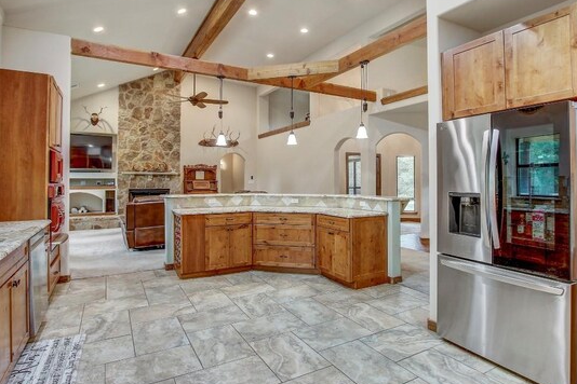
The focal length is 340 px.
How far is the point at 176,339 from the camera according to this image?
110 inches

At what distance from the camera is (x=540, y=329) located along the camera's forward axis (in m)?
2.09

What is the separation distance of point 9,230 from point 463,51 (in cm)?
373

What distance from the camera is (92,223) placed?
8.98 metres

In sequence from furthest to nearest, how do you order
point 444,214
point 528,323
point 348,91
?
1. point 348,91
2. point 444,214
3. point 528,323

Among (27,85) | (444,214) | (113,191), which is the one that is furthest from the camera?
(113,191)

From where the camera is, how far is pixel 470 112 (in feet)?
8.31

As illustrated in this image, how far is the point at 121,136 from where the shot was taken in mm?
9502

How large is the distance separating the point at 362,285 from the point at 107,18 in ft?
16.7

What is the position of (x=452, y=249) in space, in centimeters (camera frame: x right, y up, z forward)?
(125, -44, 262)

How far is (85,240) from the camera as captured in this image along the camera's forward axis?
296 inches

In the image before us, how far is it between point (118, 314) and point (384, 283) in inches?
115

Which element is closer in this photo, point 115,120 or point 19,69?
point 19,69

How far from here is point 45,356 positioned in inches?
99.3

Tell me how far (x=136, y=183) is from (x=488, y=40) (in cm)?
926

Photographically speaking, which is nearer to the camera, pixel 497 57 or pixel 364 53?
pixel 497 57

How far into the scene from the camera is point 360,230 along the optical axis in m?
3.98

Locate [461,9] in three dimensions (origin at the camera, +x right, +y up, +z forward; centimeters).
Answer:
(133, 140, 256)

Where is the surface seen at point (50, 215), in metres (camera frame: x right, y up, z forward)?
(-2.45, -0.24, 3.57)

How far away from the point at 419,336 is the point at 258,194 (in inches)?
116

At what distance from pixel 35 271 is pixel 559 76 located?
389 centimetres

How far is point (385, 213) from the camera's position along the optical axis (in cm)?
420

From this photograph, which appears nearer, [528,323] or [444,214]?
[528,323]
